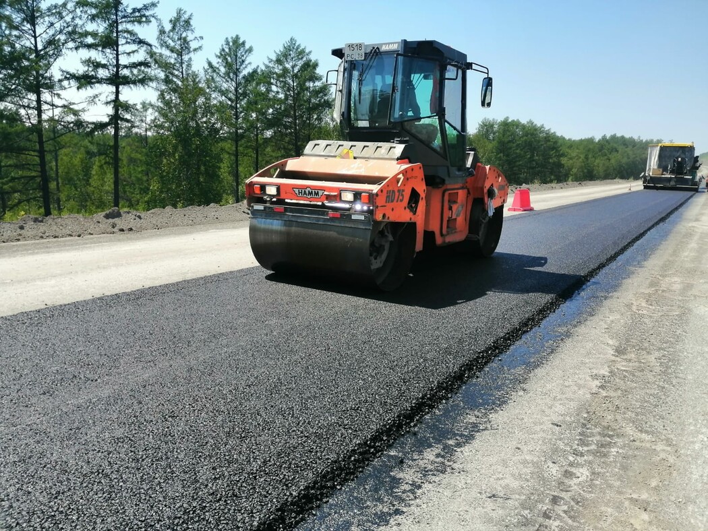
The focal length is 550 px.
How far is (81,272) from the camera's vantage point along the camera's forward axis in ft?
22.1

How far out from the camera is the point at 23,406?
121 inches

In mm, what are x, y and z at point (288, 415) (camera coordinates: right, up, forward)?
(-364, -840, 3053)

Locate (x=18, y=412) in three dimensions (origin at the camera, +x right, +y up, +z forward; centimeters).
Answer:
(-184, -81, 299)

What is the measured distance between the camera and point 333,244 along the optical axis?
5.70m

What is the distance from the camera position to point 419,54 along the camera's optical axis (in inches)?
263

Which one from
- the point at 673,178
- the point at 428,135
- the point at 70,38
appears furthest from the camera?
the point at 673,178

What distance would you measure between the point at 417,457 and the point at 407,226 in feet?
12.1

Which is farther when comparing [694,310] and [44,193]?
[44,193]

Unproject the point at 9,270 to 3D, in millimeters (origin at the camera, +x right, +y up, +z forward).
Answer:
(-4294, -63, 6789)

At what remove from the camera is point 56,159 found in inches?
2542

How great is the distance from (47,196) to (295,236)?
2527 centimetres

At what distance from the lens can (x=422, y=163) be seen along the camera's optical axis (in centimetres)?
675

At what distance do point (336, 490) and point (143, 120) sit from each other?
131ft

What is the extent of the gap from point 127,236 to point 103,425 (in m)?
7.95

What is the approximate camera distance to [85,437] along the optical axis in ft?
8.98

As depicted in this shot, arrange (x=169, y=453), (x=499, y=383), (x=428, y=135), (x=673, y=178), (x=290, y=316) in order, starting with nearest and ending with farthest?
(x=169, y=453)
(x=499, y=383)
(x=290, y=316)
(x=428, y=135)
(x=673, y=178)

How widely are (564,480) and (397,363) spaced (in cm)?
155

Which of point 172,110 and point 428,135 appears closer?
point 428,135

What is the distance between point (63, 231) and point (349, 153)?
6605mm

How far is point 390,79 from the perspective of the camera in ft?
21.8

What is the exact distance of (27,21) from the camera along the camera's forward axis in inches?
925

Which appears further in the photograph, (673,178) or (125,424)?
(673,178)
